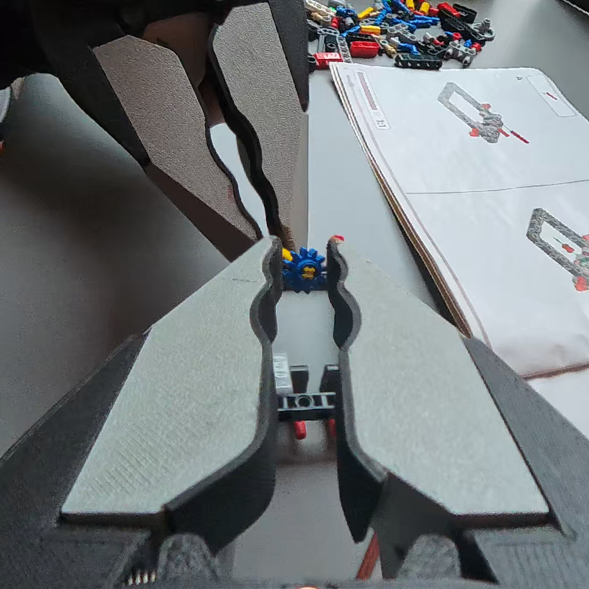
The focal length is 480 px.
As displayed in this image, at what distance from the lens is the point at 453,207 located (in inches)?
11.59

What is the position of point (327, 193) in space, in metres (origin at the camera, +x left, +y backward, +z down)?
(-0.021, -0.292, -0.062)

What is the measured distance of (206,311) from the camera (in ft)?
0.337

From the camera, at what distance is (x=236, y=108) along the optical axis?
169 mm

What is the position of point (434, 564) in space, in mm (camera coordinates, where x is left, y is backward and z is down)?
(-17, -58, 33)

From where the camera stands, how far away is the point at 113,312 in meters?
0.228

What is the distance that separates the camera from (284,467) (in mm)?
200

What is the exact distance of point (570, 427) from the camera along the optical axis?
2.98 inches

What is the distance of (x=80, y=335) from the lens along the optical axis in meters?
0.220

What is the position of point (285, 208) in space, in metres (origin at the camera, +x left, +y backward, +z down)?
(0.003, -0.172, -0.031)

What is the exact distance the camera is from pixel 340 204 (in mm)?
288

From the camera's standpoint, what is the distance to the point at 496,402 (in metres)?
0.080
